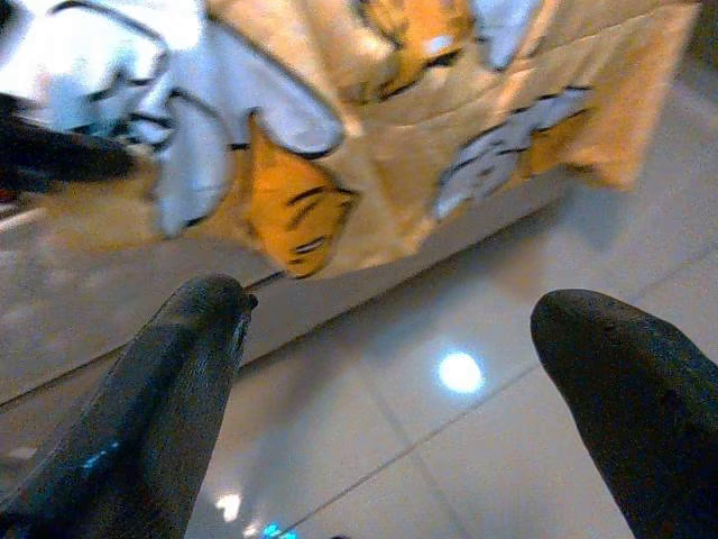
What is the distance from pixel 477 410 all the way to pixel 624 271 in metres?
0.41

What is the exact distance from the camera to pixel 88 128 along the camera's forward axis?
0.31m

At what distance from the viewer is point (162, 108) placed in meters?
0.33

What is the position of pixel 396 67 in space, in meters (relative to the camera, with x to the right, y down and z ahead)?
(0.032, -0.160, 0.370)

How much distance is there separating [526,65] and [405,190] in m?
0.18

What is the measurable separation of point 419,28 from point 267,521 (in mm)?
692

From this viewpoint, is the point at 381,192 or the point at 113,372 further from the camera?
the point at 381,192

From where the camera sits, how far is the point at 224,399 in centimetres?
9.4

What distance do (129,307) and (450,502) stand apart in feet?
1.82

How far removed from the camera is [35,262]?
377mm

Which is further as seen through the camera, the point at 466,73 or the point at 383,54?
the point at 466,73

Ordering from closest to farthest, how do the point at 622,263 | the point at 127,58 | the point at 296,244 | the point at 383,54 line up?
the point at 127,58, the point at 383,54, the point at 296,244, the point at 622,263

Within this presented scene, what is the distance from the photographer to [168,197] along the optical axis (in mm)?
364

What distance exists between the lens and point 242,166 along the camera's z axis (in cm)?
37.7

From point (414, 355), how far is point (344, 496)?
0.26 m

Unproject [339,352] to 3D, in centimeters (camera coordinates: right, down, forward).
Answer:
(-3.4, 15.8, 81.7)

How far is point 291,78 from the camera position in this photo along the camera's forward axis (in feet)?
1.08

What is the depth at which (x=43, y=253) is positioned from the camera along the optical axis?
37.4 cm

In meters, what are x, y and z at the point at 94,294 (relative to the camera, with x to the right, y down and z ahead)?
(-0.255, 0.030, 0.439)

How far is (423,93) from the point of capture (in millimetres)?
405

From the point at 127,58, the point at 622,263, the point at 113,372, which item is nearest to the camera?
the point at 113,372

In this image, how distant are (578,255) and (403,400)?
454 millimetres

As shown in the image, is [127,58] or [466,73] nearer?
[127,58]
